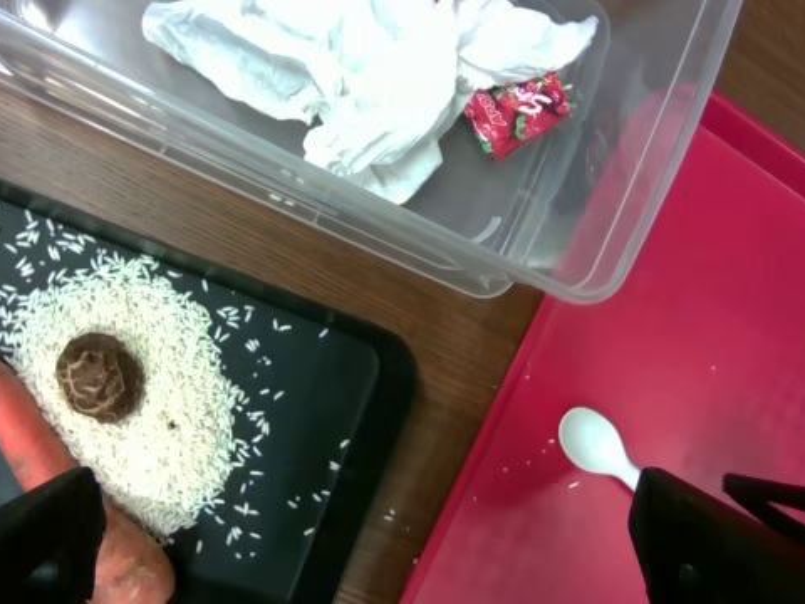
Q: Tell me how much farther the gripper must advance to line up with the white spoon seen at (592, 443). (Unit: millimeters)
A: 190 millimeters.
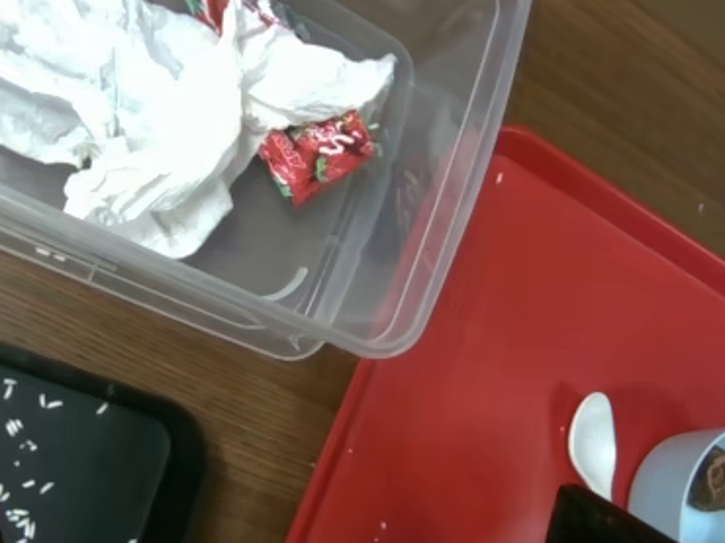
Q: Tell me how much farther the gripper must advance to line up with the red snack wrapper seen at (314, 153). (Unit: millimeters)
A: 245 millimeters.
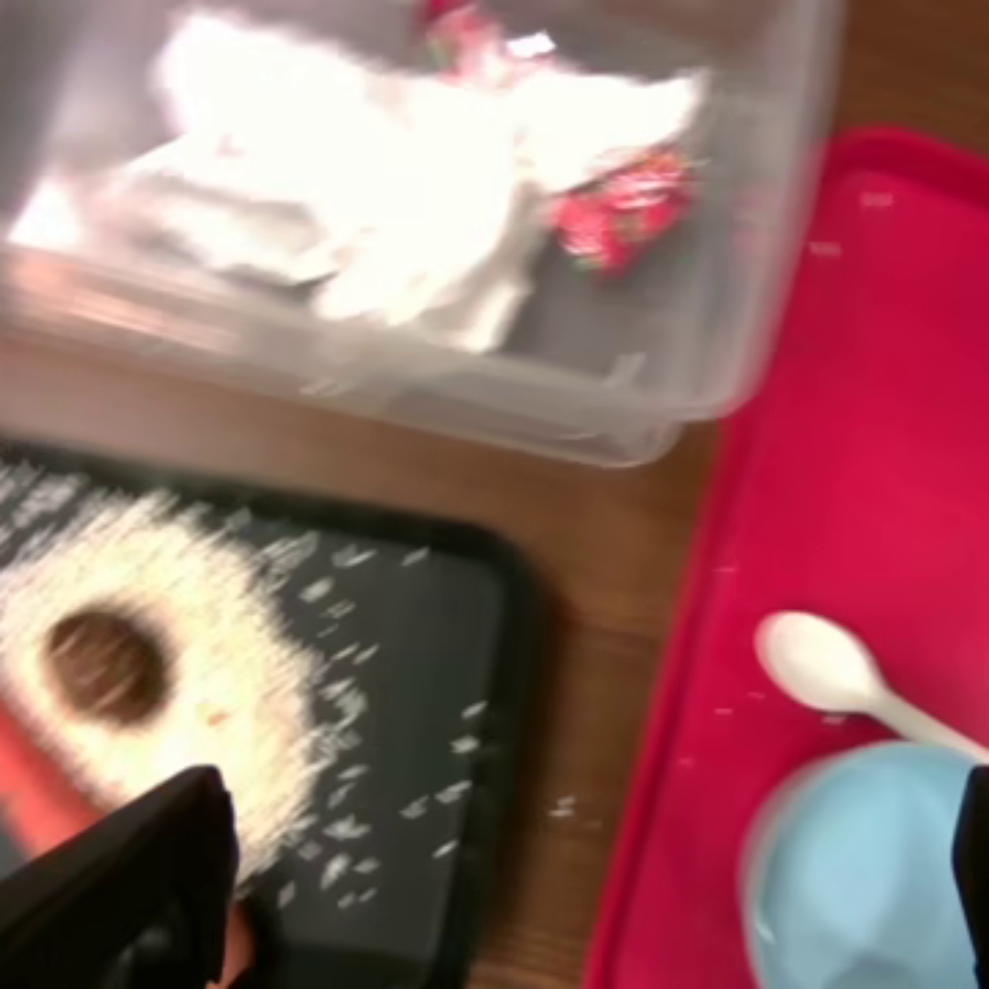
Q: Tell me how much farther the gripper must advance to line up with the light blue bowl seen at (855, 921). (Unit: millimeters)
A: 173 millimeters.
